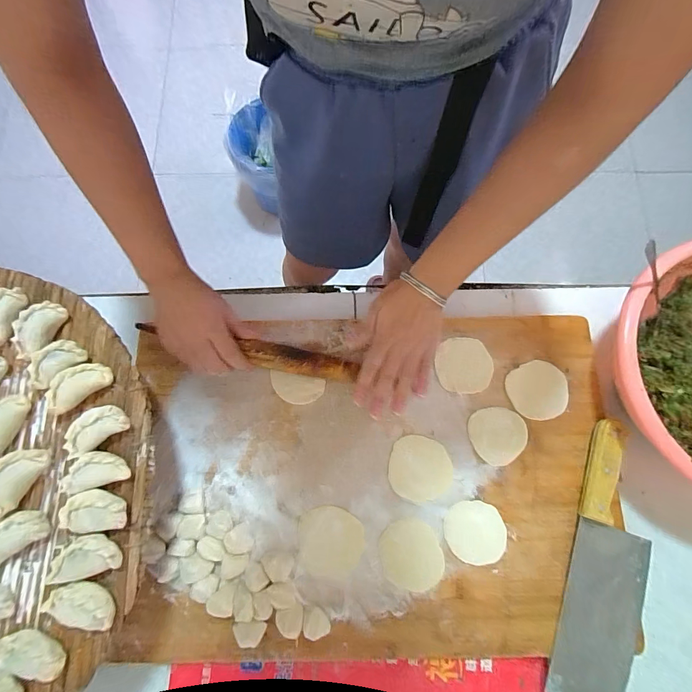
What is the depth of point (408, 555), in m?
0.39
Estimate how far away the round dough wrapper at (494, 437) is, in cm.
41.9
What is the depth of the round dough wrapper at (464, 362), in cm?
43.9
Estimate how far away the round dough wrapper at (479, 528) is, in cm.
39.7
